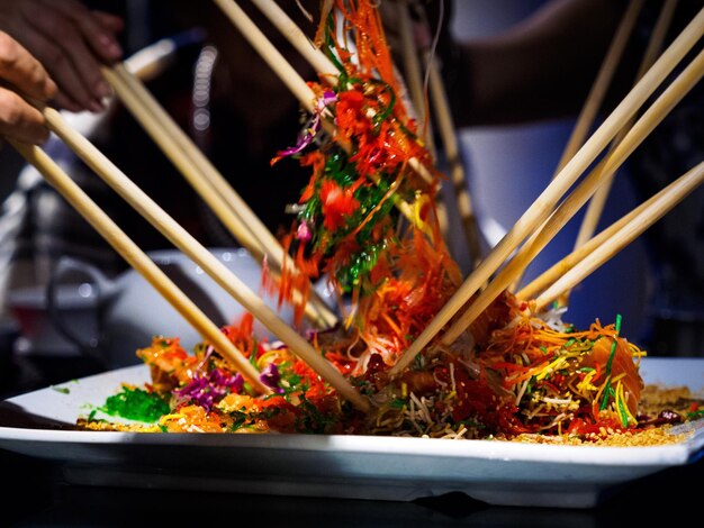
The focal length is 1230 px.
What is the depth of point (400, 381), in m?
0.530
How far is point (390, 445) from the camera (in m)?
0.451
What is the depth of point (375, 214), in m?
0.527
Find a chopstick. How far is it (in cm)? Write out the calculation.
Location: (200, 256)
Edge pixels: (43, 110), (367, 409)
Size in the image = √((367 − 43)² + (409 − 110)²) = 441 px
Actual size ≈ 18.5 cm
Depth = focal length × actual size ÷ size in the image = 1230 × 18.5 ÷ 441 = 51.6 cm
